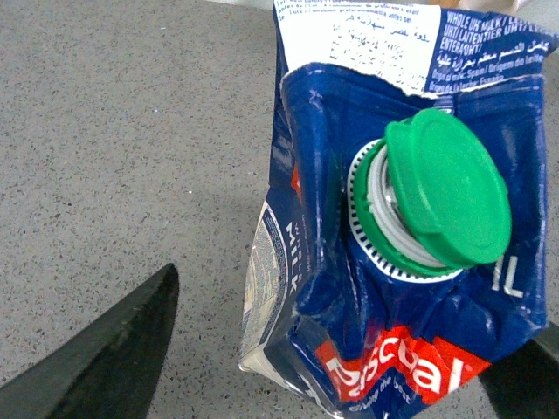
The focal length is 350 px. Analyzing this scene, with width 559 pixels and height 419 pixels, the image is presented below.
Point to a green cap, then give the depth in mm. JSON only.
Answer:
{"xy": [445, 196], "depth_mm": 59}

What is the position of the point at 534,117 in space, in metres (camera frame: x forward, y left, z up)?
(0.070, -0.052, 0.020)

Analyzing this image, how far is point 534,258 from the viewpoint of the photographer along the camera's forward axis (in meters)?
0.066

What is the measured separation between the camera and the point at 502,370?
80mm

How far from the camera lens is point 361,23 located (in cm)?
7.5

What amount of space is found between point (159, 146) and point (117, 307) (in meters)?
0.248

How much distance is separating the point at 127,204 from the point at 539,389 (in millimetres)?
268

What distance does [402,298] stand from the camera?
0.237 ft

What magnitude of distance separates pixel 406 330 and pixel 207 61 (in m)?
0.357

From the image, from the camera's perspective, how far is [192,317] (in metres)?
0.235

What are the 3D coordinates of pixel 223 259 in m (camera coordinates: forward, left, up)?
(0.258, 0.041, -0.033)

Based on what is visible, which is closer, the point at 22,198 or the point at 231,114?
the point at 22,198

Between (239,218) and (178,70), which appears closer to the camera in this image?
(239,218)

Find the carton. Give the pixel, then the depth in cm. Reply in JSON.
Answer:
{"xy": [393, 263], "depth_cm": 6.6}

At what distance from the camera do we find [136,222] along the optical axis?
0.869ft

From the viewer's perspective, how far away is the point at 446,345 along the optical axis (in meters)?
0.074

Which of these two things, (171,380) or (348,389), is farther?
(171,380)

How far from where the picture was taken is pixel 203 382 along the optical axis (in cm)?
21.6

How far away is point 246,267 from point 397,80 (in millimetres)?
200
